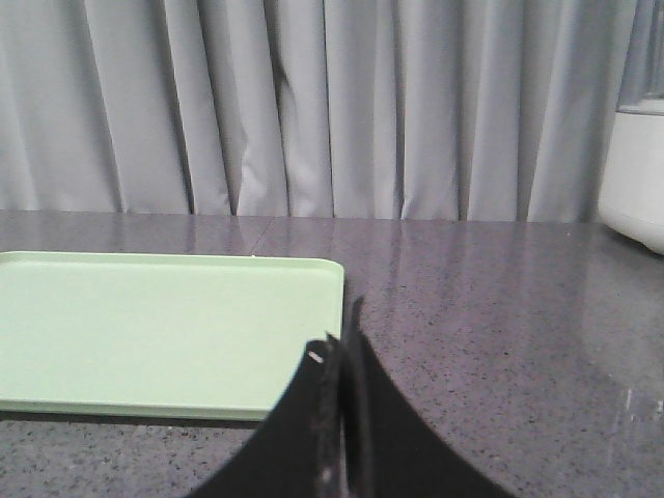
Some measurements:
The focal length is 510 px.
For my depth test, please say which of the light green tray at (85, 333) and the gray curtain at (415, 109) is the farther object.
the gray curtain

